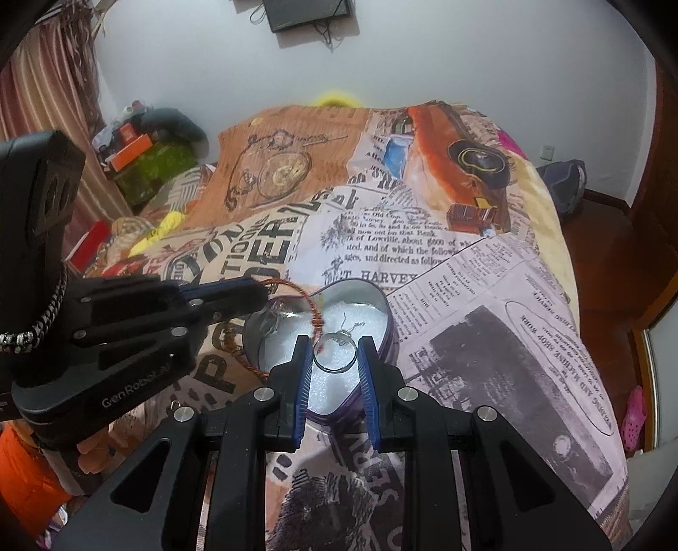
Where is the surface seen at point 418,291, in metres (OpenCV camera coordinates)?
(0.070, 0.009, 0.199)

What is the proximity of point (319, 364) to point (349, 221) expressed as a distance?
0.500 feet

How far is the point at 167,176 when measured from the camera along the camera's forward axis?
4.209 feet

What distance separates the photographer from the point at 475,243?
0.214 m

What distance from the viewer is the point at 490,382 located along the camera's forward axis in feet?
0.424

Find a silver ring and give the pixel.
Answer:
[335,353]

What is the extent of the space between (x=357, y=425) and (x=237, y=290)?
0.105 meters

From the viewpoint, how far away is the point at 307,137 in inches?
20.98

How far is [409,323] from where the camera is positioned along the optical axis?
182 millimetres

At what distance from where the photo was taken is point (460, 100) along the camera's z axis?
3.100ft

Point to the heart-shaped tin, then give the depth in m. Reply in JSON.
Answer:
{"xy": [384, 305], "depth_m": 0.161}

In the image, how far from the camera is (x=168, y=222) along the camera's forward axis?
57.8cm

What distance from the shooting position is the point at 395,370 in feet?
0.299

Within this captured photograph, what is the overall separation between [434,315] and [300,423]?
0.461 feet

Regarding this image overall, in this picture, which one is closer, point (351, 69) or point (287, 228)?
point (287, 228)

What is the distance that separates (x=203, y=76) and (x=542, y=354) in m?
1.778

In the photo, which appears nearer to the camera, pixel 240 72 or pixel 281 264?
pixel 281 264

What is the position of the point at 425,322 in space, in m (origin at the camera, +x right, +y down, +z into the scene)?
(0.069, 0.030, 0.179)

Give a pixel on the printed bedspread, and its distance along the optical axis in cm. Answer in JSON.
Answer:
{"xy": [487, 339], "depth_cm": 15.0}

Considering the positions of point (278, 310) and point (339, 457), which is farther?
point (278, 310)
